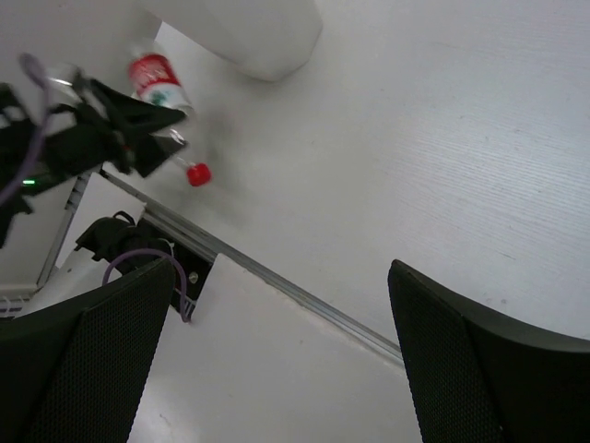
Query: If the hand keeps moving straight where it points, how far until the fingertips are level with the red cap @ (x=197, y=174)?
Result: About 0.276 meters.
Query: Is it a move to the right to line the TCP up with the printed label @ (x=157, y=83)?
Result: No
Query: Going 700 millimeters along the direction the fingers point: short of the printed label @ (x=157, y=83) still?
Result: No
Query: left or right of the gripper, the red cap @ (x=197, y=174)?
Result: Left, judging by the image.
